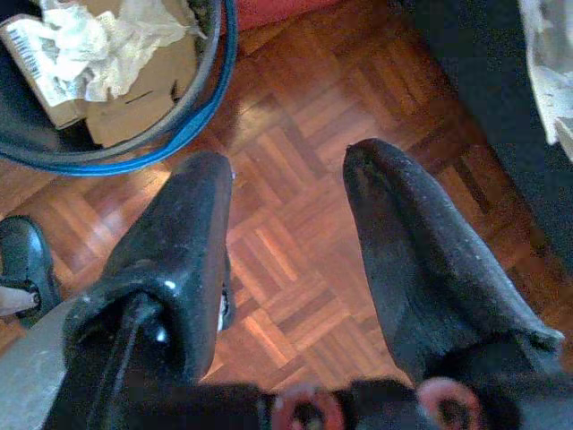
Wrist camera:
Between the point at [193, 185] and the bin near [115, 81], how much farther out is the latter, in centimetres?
37.3
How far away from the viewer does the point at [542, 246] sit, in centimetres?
72.4
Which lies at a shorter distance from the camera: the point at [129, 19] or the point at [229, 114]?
point at [129, 19]
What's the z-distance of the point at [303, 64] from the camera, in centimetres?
61.9
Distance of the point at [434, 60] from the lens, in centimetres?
63.3
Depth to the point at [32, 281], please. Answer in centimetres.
59.6
